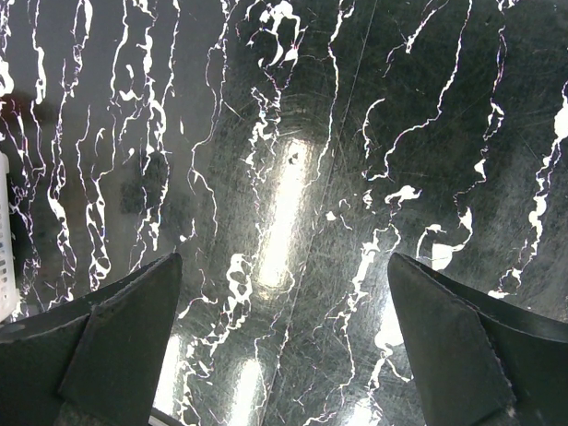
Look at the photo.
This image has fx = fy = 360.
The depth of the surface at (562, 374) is 2.2 in.
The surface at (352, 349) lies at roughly 11.0 in from the camera.
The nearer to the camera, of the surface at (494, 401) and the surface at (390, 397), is the surface at (494, 401).
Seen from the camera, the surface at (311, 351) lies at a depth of 11.5 in.
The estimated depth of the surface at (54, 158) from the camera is 14.2 in.
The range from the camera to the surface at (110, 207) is 13.6 in.
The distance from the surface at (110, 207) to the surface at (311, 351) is 9.0 in.
